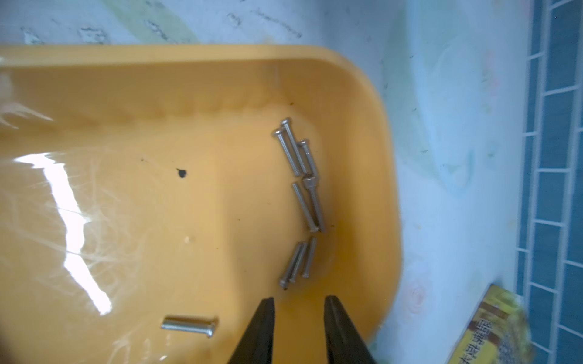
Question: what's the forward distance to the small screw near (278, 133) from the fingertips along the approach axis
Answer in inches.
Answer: 3.7 in

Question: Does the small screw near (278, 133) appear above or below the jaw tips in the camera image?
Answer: above

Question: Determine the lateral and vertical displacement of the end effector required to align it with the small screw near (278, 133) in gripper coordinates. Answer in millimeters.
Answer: 14 mm left and 54 mm up

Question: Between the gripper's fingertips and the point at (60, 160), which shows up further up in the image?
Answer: the point at (60, 160)

